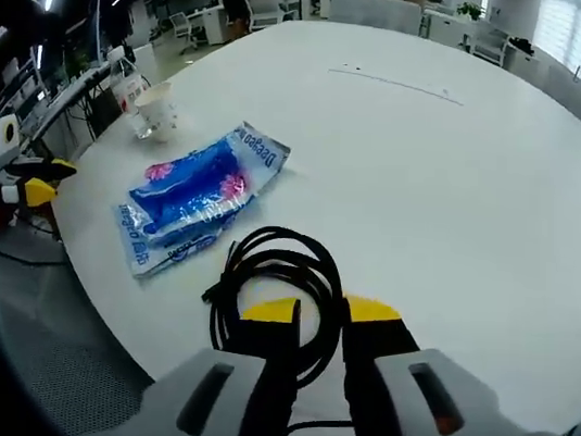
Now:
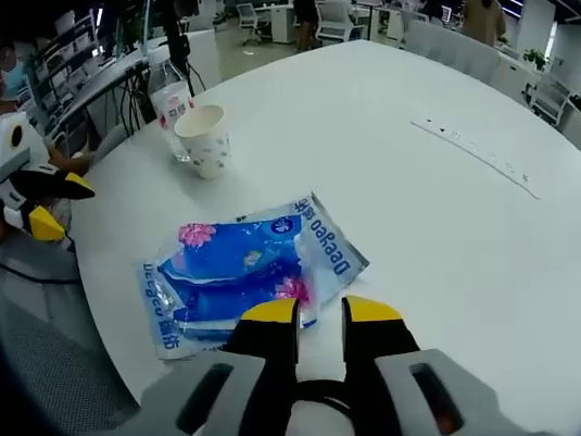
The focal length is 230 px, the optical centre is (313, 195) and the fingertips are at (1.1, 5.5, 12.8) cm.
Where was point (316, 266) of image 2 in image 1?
[252, 167]
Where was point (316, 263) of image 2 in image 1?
[252, 165]
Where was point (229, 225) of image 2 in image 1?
[183, 159]
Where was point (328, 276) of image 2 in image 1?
[261, 170]
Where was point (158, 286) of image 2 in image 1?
[130, 213]
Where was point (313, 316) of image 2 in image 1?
[251, 196]
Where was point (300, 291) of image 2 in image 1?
[239, 181]
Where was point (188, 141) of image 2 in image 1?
[146, 110]
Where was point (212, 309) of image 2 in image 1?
[173, 214]
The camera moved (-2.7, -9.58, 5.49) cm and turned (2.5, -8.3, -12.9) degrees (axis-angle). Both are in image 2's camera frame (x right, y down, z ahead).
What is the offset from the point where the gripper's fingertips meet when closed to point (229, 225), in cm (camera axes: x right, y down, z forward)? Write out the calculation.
Same point in image 1: (183, 159)
Lens distortion: too large to triangulate
Depth ≈ 21.8 cm
Right of the camera ≈ -8.4 cm
Down from the camera ≈ 3.0 cm
Offset = (right, down, depth) - fingertips = (-8.4, 3.0, 21.8) - (1.1, 5.5, 12.8) = (-9.5, -2.5, 9.0) cm
Would the fingertips close on that exact spot? no
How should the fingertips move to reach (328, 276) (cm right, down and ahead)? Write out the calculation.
Same point in image 1: (261, 170)
Lens distortion: small
With the camera's turn undone = (261, 170) rotated by (-2.5, 8.3, 12.9) degrees = (301, 173)
Shift in y = 173 - 276 = -103 px
Pixels from centre = 173 - 195 = -22 px
Depth = (focal length * move down - pixels from centre * move ahead) / shift = (230 * (-9.58) - (-22) * 5.49) / (-103) = (-2203.4 - (-120.78)) / (-103) = -2082.62 / (-103) = 20.2 cm
Right of the camera ≈ 1.3 cm
Down from the camera ≈ 7.5 cm
Offset = (right, down, depth) - fingertips = (1.3, 7.5, 20.2) - (1.1, 5.5, 12.8) = (0.2, 2.0, 7.4) cm
Would the fingertips close on that exact spot? no
